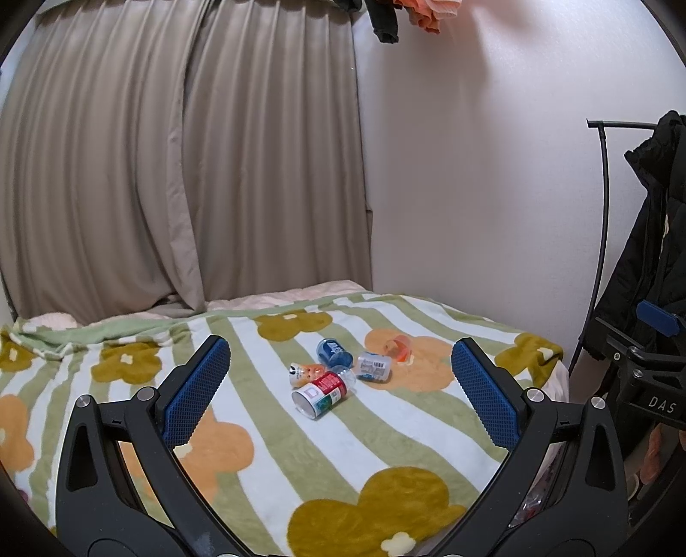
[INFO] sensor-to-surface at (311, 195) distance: 51.7in.
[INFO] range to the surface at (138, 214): 31.8in.
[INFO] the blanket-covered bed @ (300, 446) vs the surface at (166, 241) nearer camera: The blanket-covered bed @ (300, 446).
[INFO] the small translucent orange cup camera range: 25.6in.
